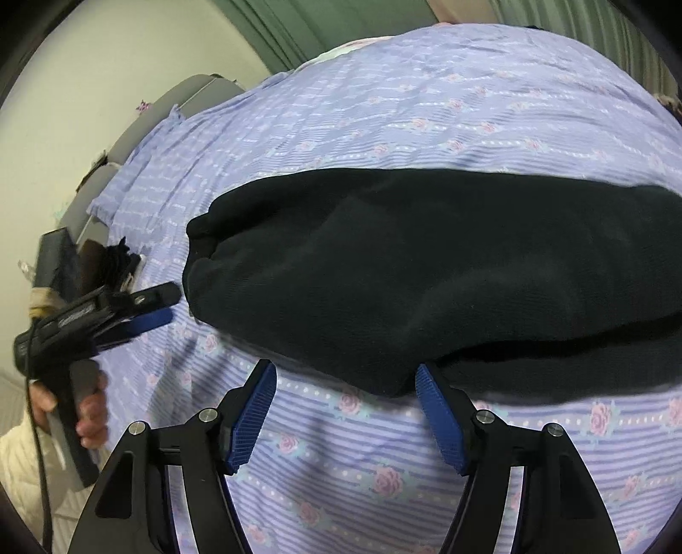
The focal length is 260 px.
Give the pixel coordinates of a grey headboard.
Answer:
[128,141]

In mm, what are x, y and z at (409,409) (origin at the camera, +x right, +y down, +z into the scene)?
(39, 72, 146)

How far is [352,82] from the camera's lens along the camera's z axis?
433mm

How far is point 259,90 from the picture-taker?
0.994 m

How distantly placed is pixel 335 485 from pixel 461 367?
0.111 metres

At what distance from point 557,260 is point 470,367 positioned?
81mm

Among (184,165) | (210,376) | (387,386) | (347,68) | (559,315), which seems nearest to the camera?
(559,315)

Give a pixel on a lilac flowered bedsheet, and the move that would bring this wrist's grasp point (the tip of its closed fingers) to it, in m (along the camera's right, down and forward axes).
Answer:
(384, 107), offset (0.056, -0.312, 0.189)

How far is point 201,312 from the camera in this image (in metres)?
0.216

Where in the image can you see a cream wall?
(85, 85)

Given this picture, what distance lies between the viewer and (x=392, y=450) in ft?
0.452

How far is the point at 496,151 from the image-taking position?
0.660 feet

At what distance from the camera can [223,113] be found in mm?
858

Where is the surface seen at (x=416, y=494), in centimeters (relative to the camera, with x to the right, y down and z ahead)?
(4.2, 12.0, 11.8)

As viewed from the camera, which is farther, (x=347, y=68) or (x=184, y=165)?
(x=184, y=165)

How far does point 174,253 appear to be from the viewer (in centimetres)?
43.0

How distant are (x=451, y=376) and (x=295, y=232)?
0.530ft

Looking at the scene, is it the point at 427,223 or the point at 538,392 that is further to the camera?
the point at 427,223

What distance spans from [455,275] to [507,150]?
17.2 centimetres

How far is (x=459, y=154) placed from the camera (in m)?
0.218
